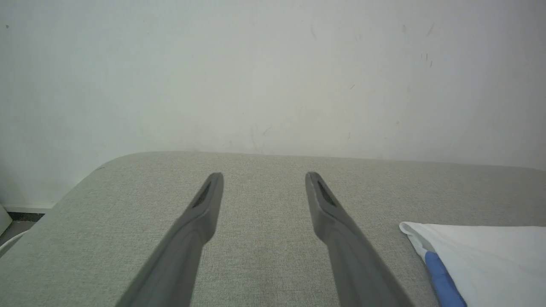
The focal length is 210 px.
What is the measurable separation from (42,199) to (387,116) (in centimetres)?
104.0

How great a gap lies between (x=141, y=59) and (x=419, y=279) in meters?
0.577

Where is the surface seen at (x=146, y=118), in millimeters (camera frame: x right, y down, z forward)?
(-308, -73, 510)

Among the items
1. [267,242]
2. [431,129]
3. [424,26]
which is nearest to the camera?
[267,242]

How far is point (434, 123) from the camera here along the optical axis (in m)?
0.557

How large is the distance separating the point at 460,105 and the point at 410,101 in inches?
5.74

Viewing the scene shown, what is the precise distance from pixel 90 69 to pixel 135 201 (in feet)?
1.190

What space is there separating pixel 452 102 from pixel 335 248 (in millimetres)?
661

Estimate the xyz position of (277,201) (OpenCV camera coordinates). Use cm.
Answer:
(0.7, 7.2, 28.1)

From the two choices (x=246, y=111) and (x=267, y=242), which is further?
(x=246, y=111)

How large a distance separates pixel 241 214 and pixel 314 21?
1.295 ft

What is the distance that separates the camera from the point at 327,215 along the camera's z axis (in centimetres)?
7.3

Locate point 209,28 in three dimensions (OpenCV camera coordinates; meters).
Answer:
(-0.125, -0.241, 0.416)

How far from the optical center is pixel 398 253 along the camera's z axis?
215 mm

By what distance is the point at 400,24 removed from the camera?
43.0 centimetres

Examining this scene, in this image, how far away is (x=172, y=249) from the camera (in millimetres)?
63

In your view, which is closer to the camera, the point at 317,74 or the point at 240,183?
the point at 240,183

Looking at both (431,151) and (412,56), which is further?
(431,151)

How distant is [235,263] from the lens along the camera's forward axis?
20.3cm

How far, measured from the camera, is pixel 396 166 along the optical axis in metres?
0.372

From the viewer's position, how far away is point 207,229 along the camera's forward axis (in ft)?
0.263

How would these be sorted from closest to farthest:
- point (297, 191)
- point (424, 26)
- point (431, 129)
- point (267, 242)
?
1. point (267, 242)
2. point (297, 191)
3. point (424, 26)
4. point (431, 129)

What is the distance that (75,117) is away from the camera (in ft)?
1.620
